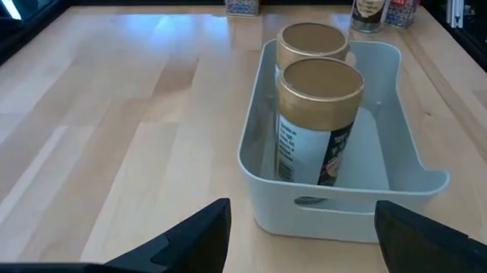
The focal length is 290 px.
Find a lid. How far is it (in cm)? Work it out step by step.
Pixel: (321, 84)
Edges: (280, 94), (361, 94)
Size in the image = 361 − 280 = 81 px
Physical size ≈ 5.3 cm
Depth = focal length × physical size / size in the image = 290 × 5.3 / 81 = 19.0 cm
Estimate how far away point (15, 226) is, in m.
0.249
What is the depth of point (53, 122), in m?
0.339
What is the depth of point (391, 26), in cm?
51.3
